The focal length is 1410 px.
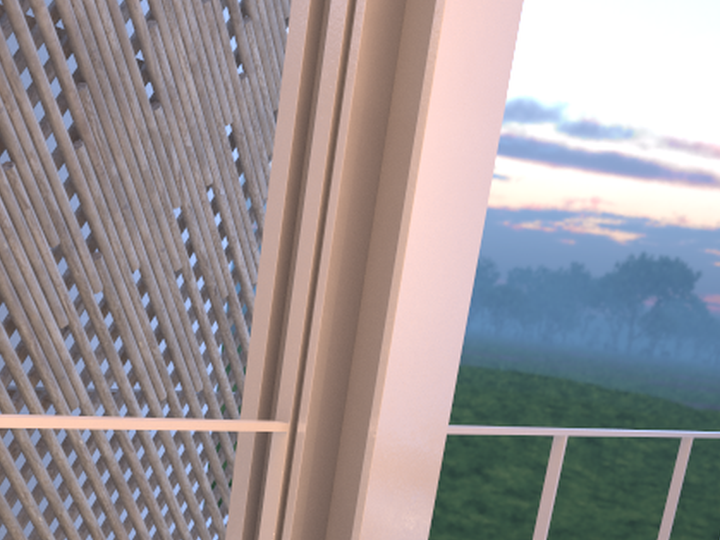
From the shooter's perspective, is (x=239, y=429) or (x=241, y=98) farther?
(x=241, y=98)

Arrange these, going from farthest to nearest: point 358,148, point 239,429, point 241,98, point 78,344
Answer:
point 241,98
point 78,344
point 358,148
point 239,429

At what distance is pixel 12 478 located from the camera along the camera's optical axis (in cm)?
349

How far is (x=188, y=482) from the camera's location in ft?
13.9

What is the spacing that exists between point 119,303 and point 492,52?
2.46 meters

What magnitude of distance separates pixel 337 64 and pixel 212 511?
10.1ft

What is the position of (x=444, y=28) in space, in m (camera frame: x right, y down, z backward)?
(0.07, -0.19, -1.43)

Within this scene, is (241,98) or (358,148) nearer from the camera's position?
(358,148)

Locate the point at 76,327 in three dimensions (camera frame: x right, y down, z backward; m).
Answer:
(-0.69, 0.12, -3.69)

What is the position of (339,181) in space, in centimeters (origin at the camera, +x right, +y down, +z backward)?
(-2, -7, -147)

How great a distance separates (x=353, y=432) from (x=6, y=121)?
2.08 metres

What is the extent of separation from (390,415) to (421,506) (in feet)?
0.44

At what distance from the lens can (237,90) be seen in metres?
4.31

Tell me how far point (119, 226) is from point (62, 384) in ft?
1.37

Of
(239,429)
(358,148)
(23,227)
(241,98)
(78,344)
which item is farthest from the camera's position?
(241,98)

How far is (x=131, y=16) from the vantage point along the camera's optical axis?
3852 mm

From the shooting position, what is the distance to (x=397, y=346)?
4.70 ft

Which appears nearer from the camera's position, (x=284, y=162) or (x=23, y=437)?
(x=284, y=162)

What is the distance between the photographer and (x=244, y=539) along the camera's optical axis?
149cm

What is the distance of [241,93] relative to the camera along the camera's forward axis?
170 inches

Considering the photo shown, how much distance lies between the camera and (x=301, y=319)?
57.9 inches

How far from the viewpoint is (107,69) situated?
12.3ft

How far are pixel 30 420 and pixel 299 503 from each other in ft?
1.28
